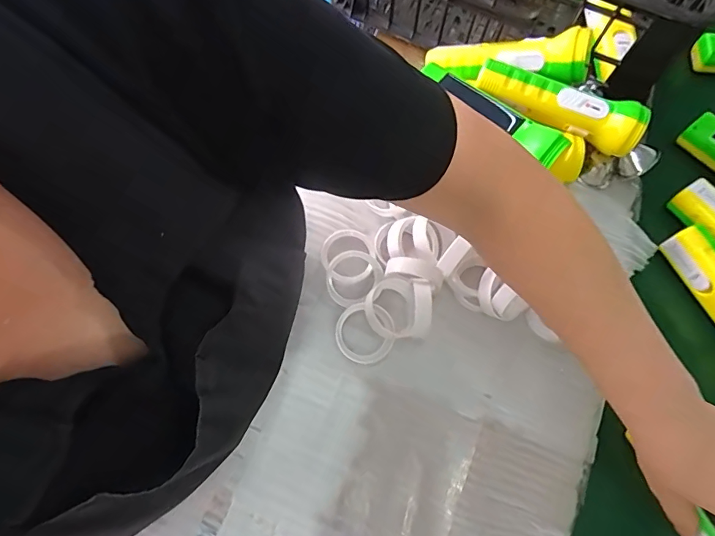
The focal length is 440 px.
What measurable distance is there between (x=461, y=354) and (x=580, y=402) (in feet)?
0.36

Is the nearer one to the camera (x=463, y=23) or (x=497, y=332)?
(x=497, y=332)

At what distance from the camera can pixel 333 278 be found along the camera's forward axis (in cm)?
41.8

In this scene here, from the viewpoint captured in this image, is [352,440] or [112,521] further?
[352,440]

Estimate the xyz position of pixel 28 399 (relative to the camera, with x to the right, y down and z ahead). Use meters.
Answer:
(-0.131, 0.052, 0.175)

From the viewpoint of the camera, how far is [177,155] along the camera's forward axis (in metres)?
0.19

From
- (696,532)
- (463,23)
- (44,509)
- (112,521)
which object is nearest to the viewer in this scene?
(44,509)

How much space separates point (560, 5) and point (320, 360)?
511mm

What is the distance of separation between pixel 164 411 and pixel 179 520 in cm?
17.8

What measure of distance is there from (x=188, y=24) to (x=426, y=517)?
373 millimetres

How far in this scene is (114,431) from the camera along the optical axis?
0.23 metres

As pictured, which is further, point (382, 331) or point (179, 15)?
point (382, 331)

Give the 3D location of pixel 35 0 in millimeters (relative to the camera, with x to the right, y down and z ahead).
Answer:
(-105, -88, 145)

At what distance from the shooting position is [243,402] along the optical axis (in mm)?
281

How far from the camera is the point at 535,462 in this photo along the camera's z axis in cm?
37.4

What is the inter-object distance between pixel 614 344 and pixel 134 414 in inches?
11.54

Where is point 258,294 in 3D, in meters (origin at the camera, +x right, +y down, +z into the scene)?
(-0.060, 0.016, 0.270)

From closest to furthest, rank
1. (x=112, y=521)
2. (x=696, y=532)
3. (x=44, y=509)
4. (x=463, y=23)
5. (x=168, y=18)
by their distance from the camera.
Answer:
(x=168, y=18)
(x=44, y=509)
(x=112, y=521)
(x=696, y=532)
(x=463, y=23)

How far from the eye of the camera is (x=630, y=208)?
1.509ft

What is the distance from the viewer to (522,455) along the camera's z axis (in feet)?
1.23

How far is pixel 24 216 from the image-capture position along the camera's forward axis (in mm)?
168

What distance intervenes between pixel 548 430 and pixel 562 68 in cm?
33.3

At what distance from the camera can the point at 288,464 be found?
1.229 feet
